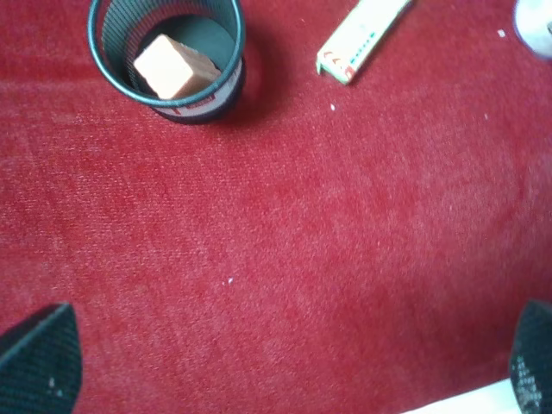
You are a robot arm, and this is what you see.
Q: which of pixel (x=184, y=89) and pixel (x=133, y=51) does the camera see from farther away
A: pixel (x=133, y=51)
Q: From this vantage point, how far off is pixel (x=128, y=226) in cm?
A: 39.7
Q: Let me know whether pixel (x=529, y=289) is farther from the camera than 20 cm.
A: Yes
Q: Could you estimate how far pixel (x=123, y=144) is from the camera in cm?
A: 39.6
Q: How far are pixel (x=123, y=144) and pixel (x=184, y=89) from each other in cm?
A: 10.2
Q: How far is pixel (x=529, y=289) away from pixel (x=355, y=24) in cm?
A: 24.0
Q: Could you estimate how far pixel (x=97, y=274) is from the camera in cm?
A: 39.7
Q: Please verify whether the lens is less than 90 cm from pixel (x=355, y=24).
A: Yes
